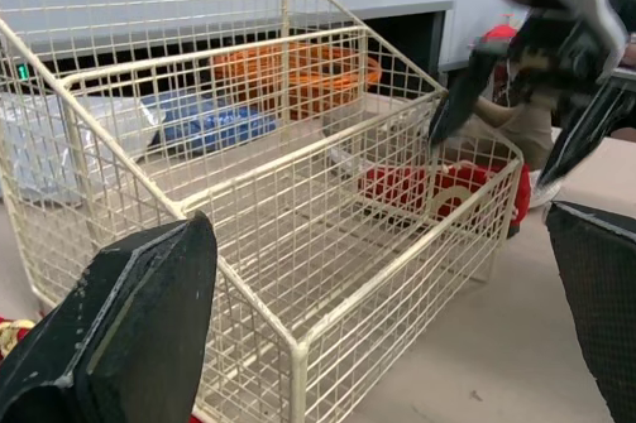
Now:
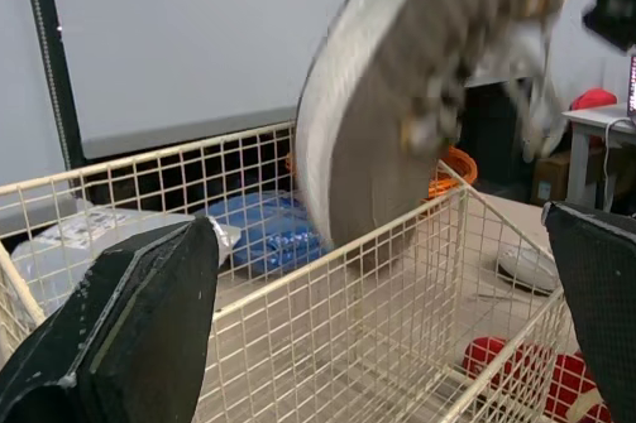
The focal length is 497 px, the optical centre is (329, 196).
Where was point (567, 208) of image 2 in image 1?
on the gripper
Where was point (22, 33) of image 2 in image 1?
out of view
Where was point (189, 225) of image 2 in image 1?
on the gripper
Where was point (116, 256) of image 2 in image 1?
on the gripper
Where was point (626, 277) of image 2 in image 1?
on the gripper
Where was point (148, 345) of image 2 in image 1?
on the gripper
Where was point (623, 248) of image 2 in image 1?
on the gripper
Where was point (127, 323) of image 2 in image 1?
on the gripper
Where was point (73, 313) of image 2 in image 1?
on the gripper
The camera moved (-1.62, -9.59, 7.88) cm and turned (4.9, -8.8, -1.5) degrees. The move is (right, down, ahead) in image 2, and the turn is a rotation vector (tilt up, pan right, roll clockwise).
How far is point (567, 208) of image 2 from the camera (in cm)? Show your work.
Match in image 1: it moves with the camera, so can't triangulate
Depth: about 9.5 cm
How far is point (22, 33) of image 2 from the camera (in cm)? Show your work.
Match in image 1: out of view, so can't triangulate
Depth: about 60.7 cm
